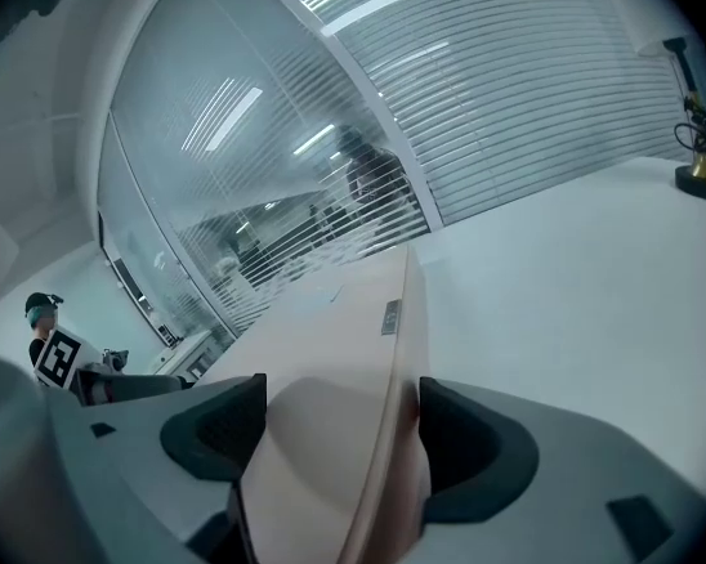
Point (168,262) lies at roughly eighty-three centimetres from the camera.
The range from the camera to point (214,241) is sixty-seven centimetres.
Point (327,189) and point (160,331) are two hundred seventy centimetres apart.
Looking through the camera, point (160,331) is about one hundred sixty-nine centimetres away.
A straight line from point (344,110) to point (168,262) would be one hundred seventeen centimetres long.
